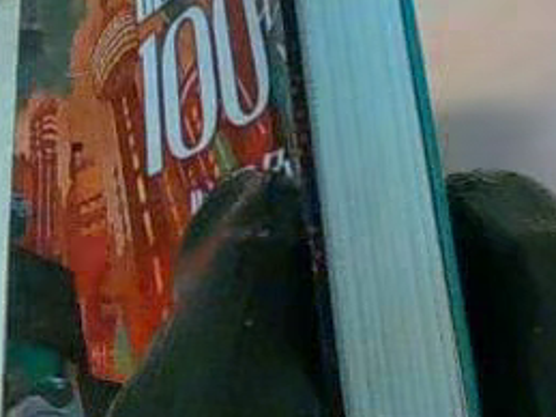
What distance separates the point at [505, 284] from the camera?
7.3 centimeters.

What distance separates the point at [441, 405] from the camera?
6.9 centimeters.

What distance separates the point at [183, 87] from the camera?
14.2 centimeters.

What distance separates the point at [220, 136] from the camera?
12.8 centimeters.

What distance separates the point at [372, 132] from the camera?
7.3 centimeters.

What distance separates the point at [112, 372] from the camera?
15.7 centimeters.

